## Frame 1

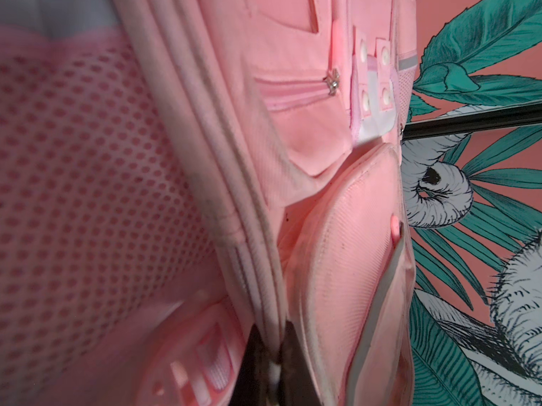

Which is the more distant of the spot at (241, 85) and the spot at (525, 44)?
The spot at (525, 44)
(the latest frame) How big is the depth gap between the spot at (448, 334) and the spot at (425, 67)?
11.1 cm
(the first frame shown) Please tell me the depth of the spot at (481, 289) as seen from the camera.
50.9 cm
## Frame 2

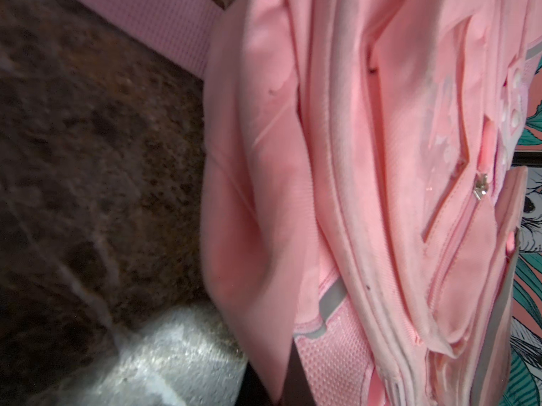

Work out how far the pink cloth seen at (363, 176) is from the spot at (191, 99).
6.5 cm
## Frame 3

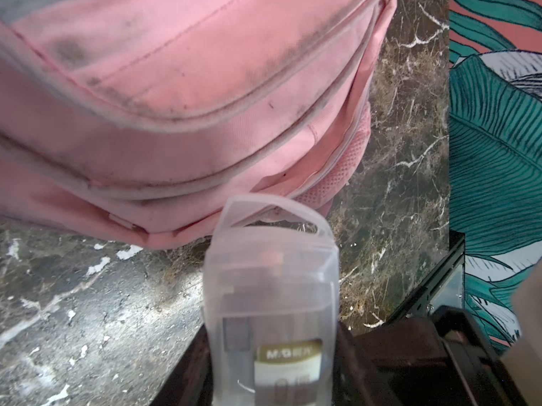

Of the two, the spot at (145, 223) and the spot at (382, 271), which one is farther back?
The spot at (382, 271)
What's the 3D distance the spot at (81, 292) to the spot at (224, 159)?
12.6 cm
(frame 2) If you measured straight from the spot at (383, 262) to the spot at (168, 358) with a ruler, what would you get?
9.3 cm
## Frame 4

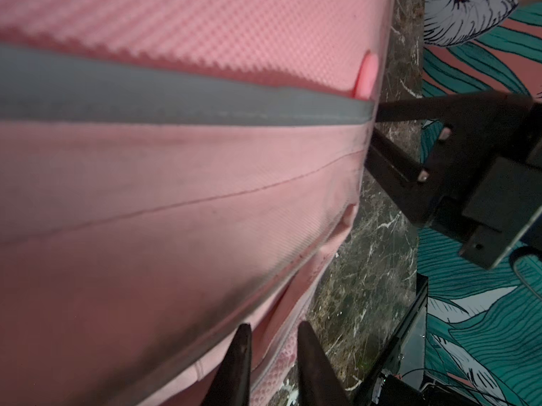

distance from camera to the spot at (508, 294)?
50.5 cm
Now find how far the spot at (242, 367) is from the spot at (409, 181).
11.8 cm
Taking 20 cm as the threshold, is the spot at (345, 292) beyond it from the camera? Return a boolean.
True
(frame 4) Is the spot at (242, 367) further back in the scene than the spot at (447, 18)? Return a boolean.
False
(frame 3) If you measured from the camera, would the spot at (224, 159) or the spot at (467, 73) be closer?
The spot at (224, 159)
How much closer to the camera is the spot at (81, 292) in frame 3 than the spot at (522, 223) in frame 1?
33.3 cm
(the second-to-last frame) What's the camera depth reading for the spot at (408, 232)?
40.1 cm
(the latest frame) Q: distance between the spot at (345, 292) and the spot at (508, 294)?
44.4 cm
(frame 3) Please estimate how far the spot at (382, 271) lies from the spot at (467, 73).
42.6 cm
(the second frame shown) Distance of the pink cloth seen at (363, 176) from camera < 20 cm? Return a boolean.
True
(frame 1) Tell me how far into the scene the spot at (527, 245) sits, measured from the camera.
47.7 cm
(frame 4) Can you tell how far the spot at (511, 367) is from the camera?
53.4 cm
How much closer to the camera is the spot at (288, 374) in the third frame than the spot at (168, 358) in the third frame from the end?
2.0 cm
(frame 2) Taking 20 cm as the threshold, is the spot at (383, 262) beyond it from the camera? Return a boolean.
False
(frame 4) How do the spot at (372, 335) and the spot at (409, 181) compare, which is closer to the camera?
The spot at (409, 181)
